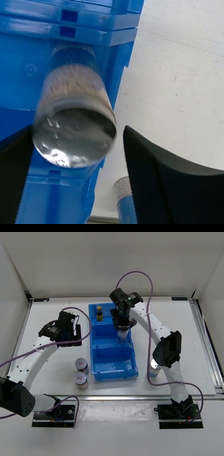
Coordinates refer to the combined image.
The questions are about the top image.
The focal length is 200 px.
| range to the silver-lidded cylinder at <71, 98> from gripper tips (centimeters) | 4.4 |
